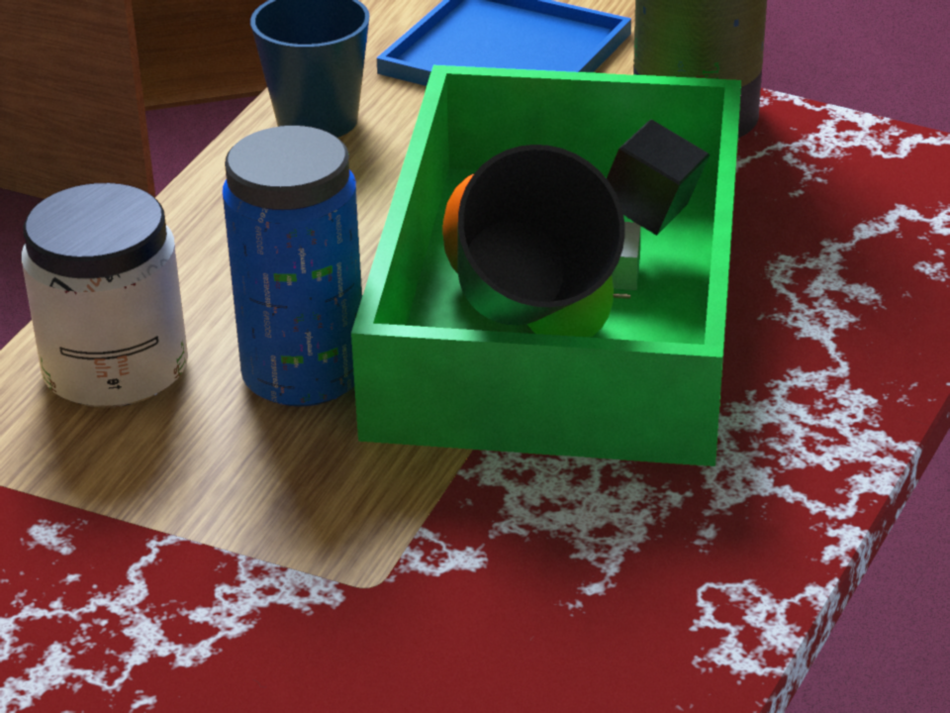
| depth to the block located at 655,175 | 1.28 metres |
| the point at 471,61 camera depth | 1.54 metres |
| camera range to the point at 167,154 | 2.79 metres |
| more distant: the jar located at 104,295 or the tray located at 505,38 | The tray |
